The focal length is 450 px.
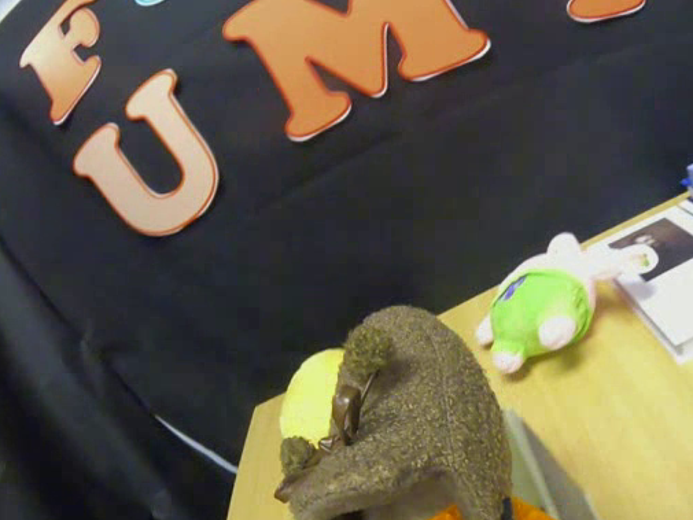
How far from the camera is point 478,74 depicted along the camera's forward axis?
25.67 inches

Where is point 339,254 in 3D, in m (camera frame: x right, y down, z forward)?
(-0.013, -0.012, 0.817)

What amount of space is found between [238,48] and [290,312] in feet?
1.865

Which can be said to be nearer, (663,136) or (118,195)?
(663,136)

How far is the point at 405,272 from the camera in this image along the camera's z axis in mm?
816

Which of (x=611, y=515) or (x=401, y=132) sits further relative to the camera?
(x=401, y=132)

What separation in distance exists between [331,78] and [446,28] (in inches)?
8.01

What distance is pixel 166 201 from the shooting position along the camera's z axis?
0.808 m

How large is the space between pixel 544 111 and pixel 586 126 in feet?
0.267

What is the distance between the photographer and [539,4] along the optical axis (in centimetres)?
58.3

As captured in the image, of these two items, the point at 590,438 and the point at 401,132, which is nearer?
the point at 590,438

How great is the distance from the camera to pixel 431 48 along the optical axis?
64.5 cm

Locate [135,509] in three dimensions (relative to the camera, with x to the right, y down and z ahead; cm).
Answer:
(-49.6, 53.9, 72.4)

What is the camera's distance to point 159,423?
37.99 inches

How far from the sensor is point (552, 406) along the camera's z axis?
0.419 m

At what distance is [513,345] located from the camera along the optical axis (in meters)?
0.469

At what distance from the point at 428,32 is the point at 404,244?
0.423 meters

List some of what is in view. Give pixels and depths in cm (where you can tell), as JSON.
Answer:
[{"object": "plush toy", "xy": [541, 308], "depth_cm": 42.9}, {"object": "shaggy brown moccasin", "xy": [410, 420]}]
